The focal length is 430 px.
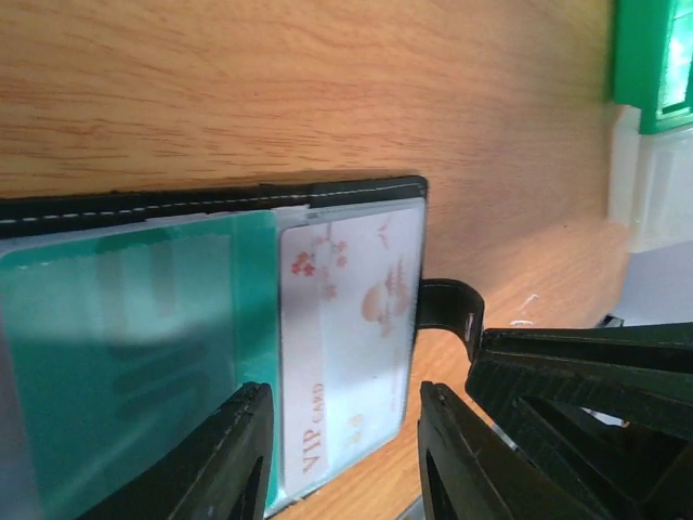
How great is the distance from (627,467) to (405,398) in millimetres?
74

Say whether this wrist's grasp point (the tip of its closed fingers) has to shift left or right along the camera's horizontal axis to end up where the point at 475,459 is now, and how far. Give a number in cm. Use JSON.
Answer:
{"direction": "right", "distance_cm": 2.0}

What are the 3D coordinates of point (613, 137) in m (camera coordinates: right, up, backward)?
(0.219, 0.097, -0.340)

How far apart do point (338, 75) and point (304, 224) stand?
0.141ft

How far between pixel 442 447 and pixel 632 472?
0.090 m

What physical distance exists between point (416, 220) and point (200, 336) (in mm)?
81

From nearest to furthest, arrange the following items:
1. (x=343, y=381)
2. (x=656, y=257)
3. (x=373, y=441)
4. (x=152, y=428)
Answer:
(x=152, y=428) → (x=343, y=381) → (x=373, y=441) → (x=656, y=257)

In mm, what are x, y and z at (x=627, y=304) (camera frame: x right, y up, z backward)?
(408, -69, -603)

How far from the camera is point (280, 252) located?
4.04 inches

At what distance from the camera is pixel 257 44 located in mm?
96

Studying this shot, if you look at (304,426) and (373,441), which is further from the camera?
(373,441)

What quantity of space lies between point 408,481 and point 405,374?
0.082 meters

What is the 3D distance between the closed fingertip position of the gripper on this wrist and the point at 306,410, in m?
0.033

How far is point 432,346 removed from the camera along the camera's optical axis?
19.3 cm

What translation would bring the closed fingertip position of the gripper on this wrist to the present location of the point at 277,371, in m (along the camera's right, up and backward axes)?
(-0.018, 0.004, -0.016)

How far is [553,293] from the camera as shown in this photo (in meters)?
0.320

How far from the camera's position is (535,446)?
0.409 feet

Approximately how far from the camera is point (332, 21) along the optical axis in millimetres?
110

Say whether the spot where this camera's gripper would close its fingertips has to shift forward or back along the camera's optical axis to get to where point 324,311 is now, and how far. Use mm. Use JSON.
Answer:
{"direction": "forward", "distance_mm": 24}

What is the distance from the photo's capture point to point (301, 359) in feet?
0.384

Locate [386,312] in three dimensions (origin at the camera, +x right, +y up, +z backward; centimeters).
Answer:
(1.4, -1.8, -13.9)

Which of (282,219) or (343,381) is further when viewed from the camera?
(343,381)

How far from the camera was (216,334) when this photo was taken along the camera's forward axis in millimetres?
92

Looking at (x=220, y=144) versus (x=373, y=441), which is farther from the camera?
(x=373, y=441)

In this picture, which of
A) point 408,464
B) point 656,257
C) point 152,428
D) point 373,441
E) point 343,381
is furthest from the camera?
point 656,257

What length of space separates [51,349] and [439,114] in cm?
13.7

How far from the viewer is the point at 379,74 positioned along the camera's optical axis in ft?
0.417
